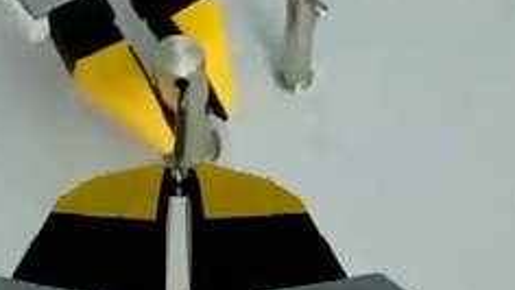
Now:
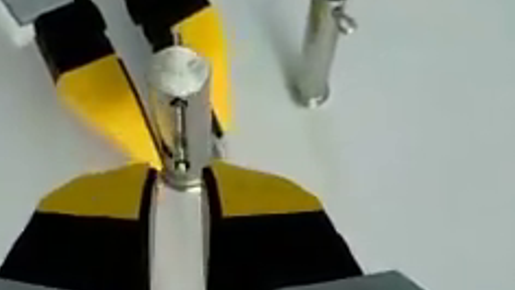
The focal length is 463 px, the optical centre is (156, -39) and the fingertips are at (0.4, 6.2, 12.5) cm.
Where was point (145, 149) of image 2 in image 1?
[158, 128]
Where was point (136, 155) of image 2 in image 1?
[150, 138]
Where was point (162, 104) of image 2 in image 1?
[169, 84]
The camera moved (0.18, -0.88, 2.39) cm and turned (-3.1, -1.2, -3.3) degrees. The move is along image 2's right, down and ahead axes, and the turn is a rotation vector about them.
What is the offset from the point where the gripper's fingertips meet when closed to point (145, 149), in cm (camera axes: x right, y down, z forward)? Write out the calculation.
Same point in image 1: (158, 128)
Lens distortion: noticeable, but triangulation still works here
Corrected for the turn = (158, 128) rotated by (3.1, 1.2, 3.3) degrees = (159, 100)
Disparity in y = 100 − 149 = -49 px
Pixels from centre = 100 − (-39) = 139 px
Depth = (focal length × move down − pixels from centre × move ahead) / disparity = (463 × (-0.88) − 139 × 2.39) / (-49) = (-407.44 − 332.21) / (-49) = -739.65 / (-49) = 15.1 cm
Right of the camera ≈ -0.4 cm
Down from the camera ≈ 6.5 cm
Offset = (right, down, depth) − fingertips = (-0.4, 6.5, 15.1) − (0.4, 6.2, 12.5) = (-0.8, 0.3, 2.6) cm
Between the fingers? no
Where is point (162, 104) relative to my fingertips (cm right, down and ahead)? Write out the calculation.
Same point in image 1: (169, 84)
Lens distortion: small
Corrected for the turn = (169, 84) rotated by (3.1, 1.2, 3.3) degrees = (172, 58)
Disparity in y = 58 − 104 = -46 px
Pixels from centre = 58 − (-39) = 97 px
Depth = (focal length × move down − pixels from centre × move ahead) / disparity = (463 × (-0.88) − 97 × 2.39) / (-46) = (-407.44 − 231.83) / (-46) = -639.27 / (-46) = 13.9 cm
Right of the camera ≈ 0.2 cm
Down from the camera ≈ 4.5 cm
Offset = (right, down, depth) − fingertips = (0.2, 4.5, 13.9) − (0.4, 6.2, 12.5) = (-0.2, -1.7, 1.4) cm
Between the fingers? maybe
